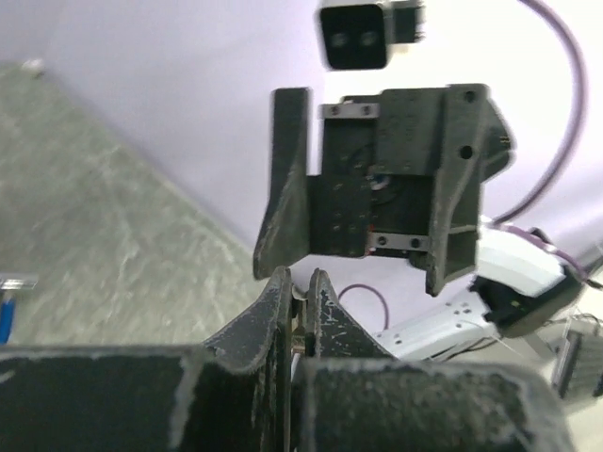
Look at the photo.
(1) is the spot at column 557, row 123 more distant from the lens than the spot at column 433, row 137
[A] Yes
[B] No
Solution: [A]
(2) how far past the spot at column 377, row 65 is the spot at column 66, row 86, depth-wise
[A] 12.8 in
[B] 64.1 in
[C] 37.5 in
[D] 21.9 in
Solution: [D]
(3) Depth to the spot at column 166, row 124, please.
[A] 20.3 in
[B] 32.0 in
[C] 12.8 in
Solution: [B]
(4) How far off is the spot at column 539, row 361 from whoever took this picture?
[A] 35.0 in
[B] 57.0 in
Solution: [A]
